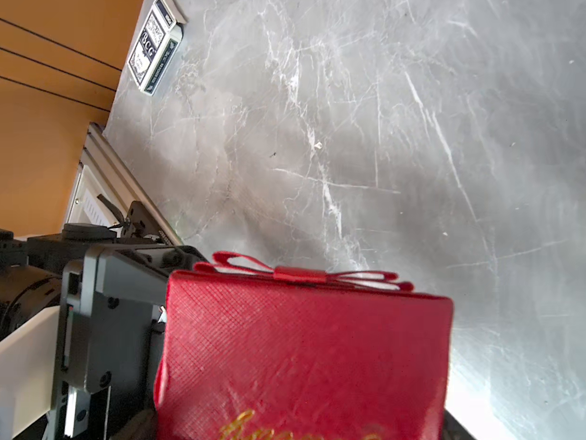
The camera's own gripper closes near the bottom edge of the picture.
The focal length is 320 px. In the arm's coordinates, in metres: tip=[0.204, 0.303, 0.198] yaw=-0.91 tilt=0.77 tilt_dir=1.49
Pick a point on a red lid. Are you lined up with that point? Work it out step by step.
Red lid: pixel (300, 361)
Going straight down, the gripper lands at: (294, 426)
Offset right in the picture ≈ 0.007 m
Offset up in the picture ≈ 0.021 m
Picture right, in the arm's axes = (cos(yaw), sin(yaw)) = (cos(-0.91), sin(-0.91)) = (0.614, -0.790)
Picture up, in the arm's axes = (-sin(yaw), cos(yaw)) = (0.790, 0.614)
Move = offset right · picture right + offset up · picture up = 0.007 · (0.614, -0.790) + 0.021 · (0.790, 0.614) = (0.021, 0.007) m
Target = tip + move = (0.204, 0.303) + (0.021, 0.007) = (0.225, 0.310) m
Distance to move = √(0.021² + 0.007²) = 0.022 m
Lined up (within 0.02 m)? 0.022 ≥ 0.02, so no
